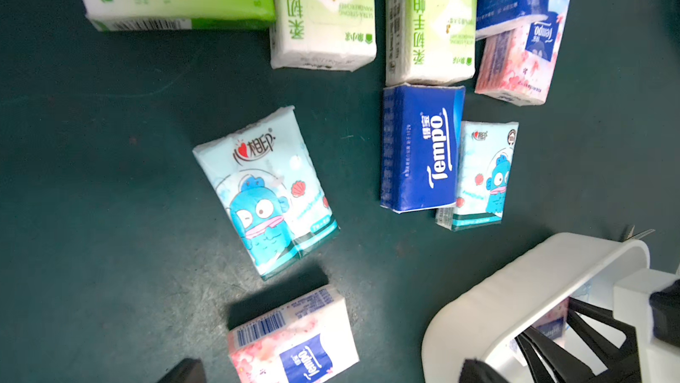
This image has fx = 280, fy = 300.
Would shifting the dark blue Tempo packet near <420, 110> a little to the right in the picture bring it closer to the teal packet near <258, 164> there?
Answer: no
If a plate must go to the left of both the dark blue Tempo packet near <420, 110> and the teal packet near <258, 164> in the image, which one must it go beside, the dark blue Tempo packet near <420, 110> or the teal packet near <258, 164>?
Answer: the teal packet
